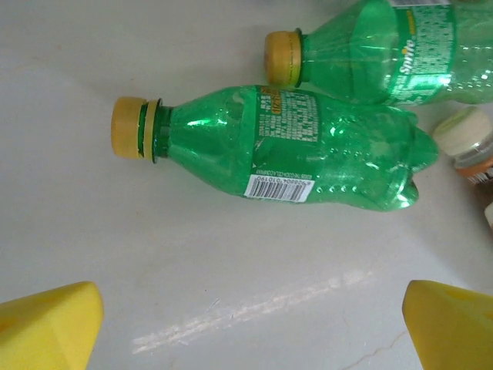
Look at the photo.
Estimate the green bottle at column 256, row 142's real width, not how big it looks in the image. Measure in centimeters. I'd put it at 5.2 centimeters.
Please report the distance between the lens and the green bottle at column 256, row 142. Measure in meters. The camera is 0.132 meters from the green bottle at column 256, row 142.
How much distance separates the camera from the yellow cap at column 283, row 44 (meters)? Close to 0.165 meters.
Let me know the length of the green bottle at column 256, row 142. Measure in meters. I'd say 0.158 meters.
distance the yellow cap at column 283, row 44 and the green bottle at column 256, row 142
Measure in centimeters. Somewhere around 6.9 centimeters.
